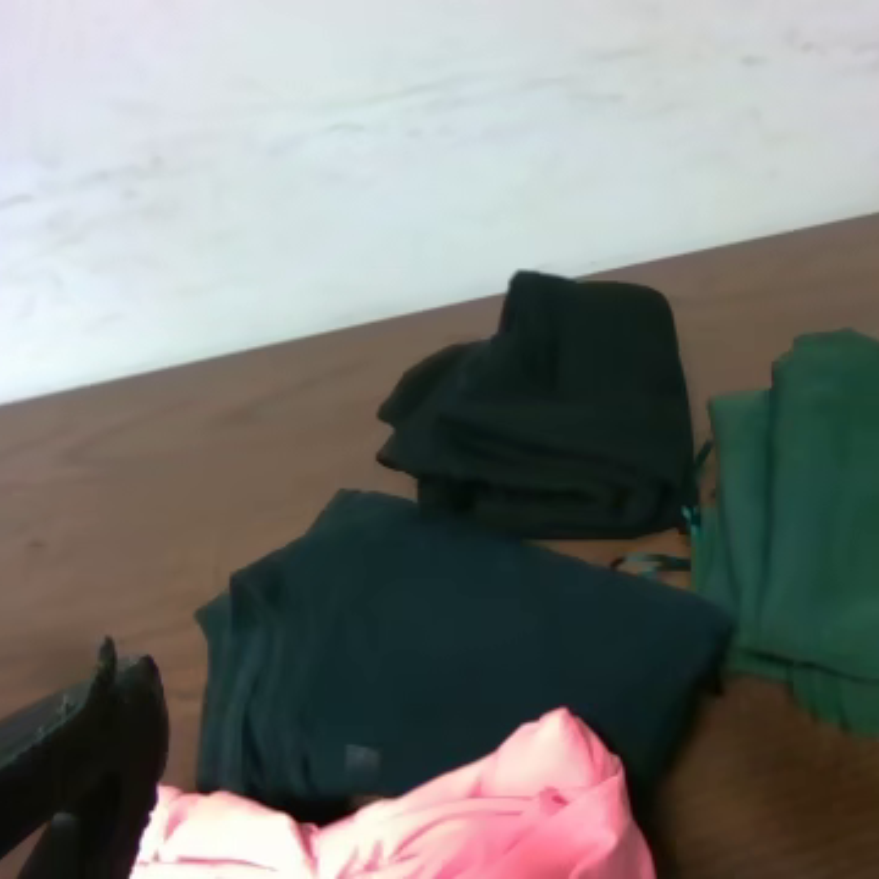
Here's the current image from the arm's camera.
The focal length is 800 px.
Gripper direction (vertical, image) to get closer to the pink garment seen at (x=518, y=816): down.
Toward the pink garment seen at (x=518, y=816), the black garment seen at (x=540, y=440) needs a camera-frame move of 0.4 cm left, 9.7 cm down and 13.7 cm back.
